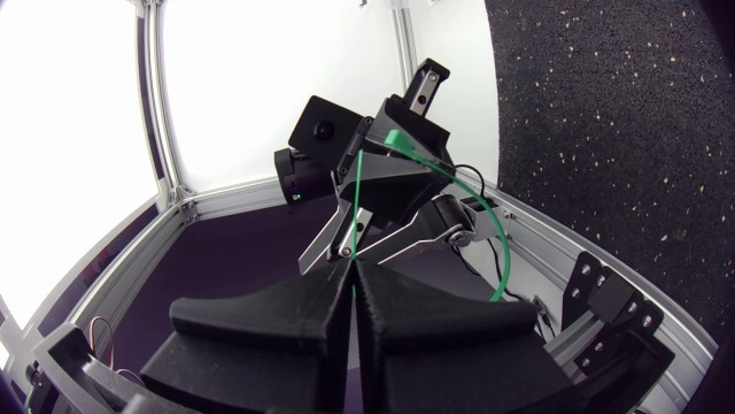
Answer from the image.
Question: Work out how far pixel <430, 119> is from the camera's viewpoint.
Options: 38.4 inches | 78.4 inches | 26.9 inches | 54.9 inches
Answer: 26.9 inches

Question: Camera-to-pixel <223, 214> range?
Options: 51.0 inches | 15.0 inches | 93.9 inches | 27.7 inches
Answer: 27.7 inches

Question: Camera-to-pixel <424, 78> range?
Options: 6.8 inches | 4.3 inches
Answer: 6.8 inches

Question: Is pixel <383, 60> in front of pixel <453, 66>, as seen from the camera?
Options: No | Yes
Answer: No

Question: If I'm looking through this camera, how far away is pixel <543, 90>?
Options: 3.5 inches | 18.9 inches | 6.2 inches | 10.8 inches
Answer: 10.8 inches

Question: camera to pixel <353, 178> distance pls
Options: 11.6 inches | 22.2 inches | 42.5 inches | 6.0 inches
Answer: 6.0 inches

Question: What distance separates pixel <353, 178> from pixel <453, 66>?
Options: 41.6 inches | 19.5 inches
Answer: 19.5 inches

